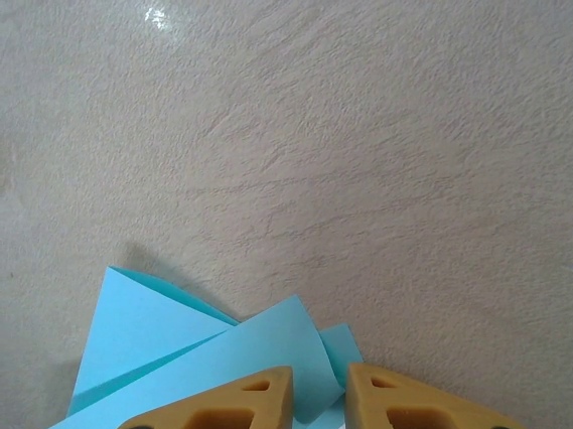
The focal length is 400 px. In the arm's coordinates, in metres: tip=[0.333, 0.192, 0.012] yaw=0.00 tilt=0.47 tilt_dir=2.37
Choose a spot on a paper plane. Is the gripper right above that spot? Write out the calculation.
Paper plane: pixel (151, 332)
Going straight down, the gripper lands at: (322, 382)
Offset right in the picture: about -0.049 m
Offset up in the picture: about 0.006 m
Picture right, in the arm's axes = (cos(yaw), sin(yaw)) = (cos(0.00), sin(0.00)) = (1.000, 0.000)
Picture up, in the arm's axes = (-sin(yaw), cos(yaw)) = (0.000, 1.000)
Move = offset right * picture right + offset up * picture up = -0.049 * (1.000, 0.000) + 0.006 * (0.000, 1.000) = (-0.049, 0.006) m
Target = tip + move = (0.333, 0.192) + (-0.049, 0.006) = (0.284, 0.198) m
Distance to move = sqrt((-0.049)^2 + 0.006^2) = 0.049 m
Lined up (within 0.02 m)? 0.049 >= 0.02, so no
